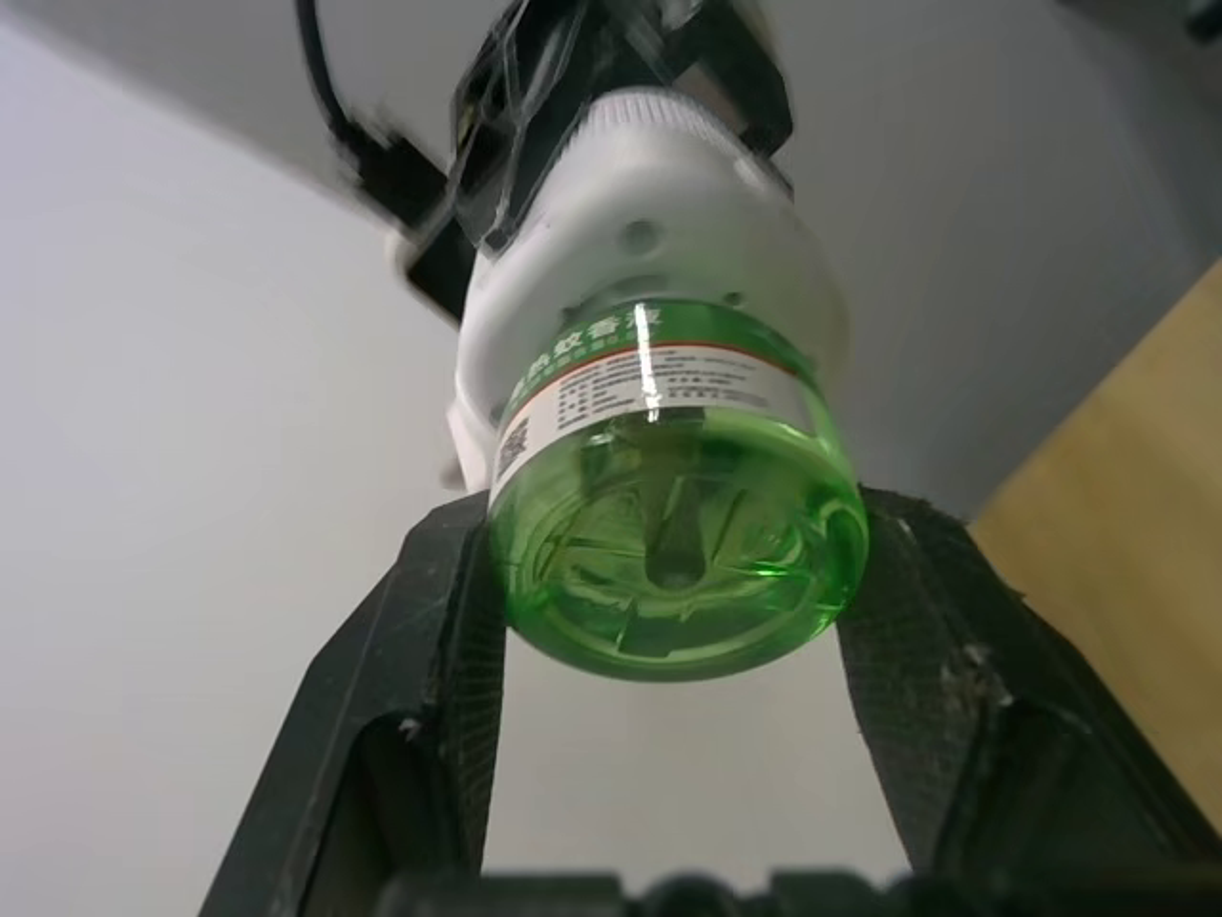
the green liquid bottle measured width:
3.8 cm
